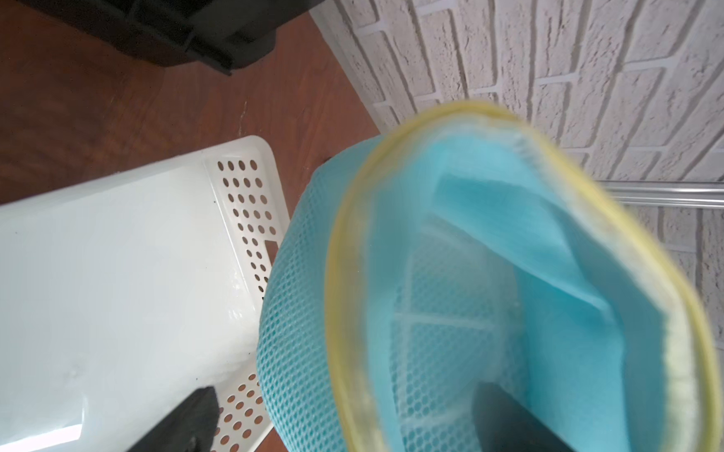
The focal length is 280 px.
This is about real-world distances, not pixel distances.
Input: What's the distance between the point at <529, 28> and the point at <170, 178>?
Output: The straight-line distance between the point at <529, 28> and the point at <170, 178> is 44.1 centimeters.
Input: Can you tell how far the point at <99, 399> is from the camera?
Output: The z-distance from the camera to the point at <99, 399> is 21.1 centimeters.
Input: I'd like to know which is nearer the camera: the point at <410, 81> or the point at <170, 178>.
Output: Of the point at <410, 81> and the point at <170, 178>, the lower depth value goes to the point at <170, 178>.
